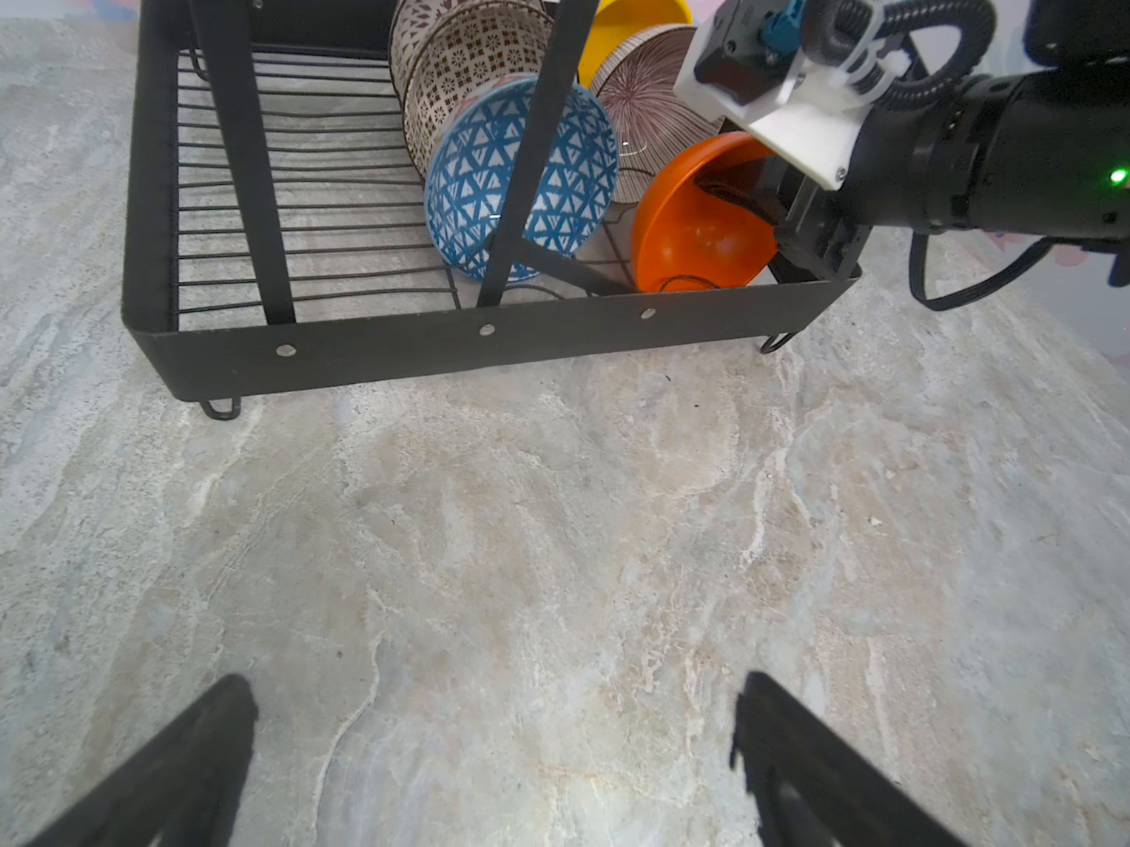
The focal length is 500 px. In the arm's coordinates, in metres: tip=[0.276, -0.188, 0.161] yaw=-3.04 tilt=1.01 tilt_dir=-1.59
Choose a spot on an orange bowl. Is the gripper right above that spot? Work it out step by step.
Orange bowl: pixel (702, 244)
Where the gripper would land: (424, 719)
Offset right in the image ~ 0.157 m
Offset up in the image ~ 0.247 m
Image right, in the arm's axes = (cos(yaw), sin(yaw)) = (cos(-3.04), sin(-3.04)) = (-0.995, -0.101)
Image up, in the arm's axes = (-sin(yaw), cos(yaw)) = (0.101, -0.995)
Move = offset right * image right + offset up * image up = 0.157 * (-0.995, -0.101) + 0.247 * (0.101, -0.995) = (-0.131, -0.262) m
New position = tip + move = (0.276, -0.188) + (-0.131, -0.262) = (0.145, -0.450) m
Distance to move = sqrt((-0.131)**2 + (-0.262)**2) = 0.293 m
Lined up (within 0.02 m)? 0.293 >= 0.02, so no
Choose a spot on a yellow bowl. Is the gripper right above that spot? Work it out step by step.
Yellow bowl: pixel (643, 4)
Where the gripper would land: (424, 719)
Offset right in the image ~ 0.120 m
Offset up in the image ~ 0.416 m
Image right, in the arm's axes = (cos(yaw), sin(yaw)) = (cos(-3.04), sin(-3.04)) = (-0.995, -0.101)
Image up, in the arm's axes = (-sin(yaw), cos(yaw)) = (0.101, -0.995)
Move = offset right * image right + offset up * image up = 0.120 * (-0.995, -0.101) + 0.416 * (0.101, -0.995) = (-0.077, -0.426) m
New position = tip + move = (0.276, -0.188) + (-0.077, -0.426) = (0.199, -0.614) m
Distance to move = sqrt((-0.077)**2 + (-0.426)**2) = 0.433 m
Lined up (within 0.02 m)? 0.433 >= 0.02, so no
